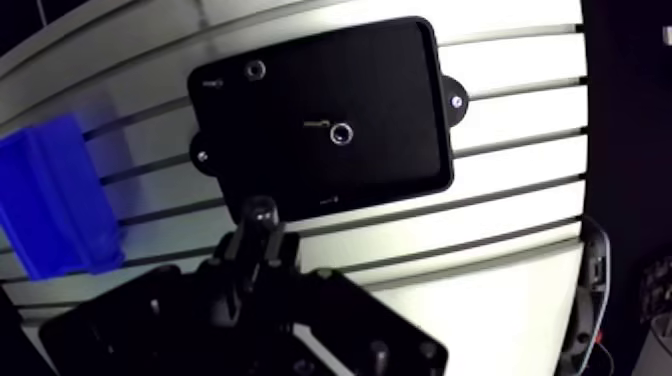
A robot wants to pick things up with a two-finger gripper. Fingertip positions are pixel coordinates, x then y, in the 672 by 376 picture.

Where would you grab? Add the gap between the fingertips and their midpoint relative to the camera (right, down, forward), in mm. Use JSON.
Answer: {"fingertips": [[318, 159], [361, 98]], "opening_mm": 63, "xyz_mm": [6, -57, 312]}

